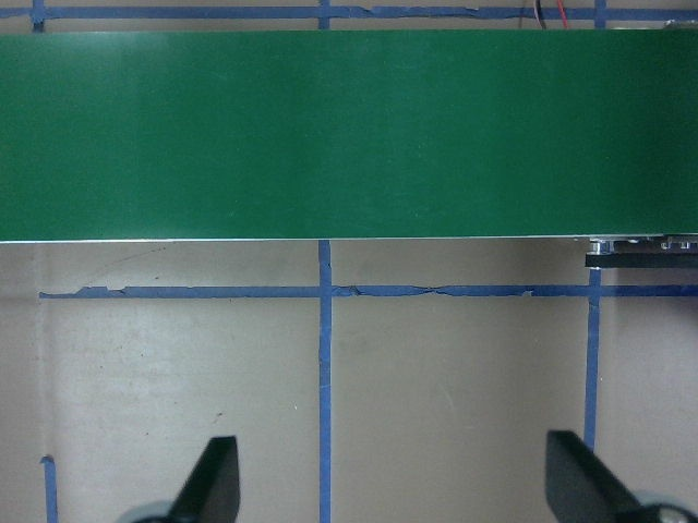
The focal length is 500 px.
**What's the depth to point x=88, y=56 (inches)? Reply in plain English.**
The camera is 14.2 inches from point x=88, y=56.

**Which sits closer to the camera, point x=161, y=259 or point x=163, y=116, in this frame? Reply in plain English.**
The closer one is point x=163, y=116.

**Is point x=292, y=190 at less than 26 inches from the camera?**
Yes.

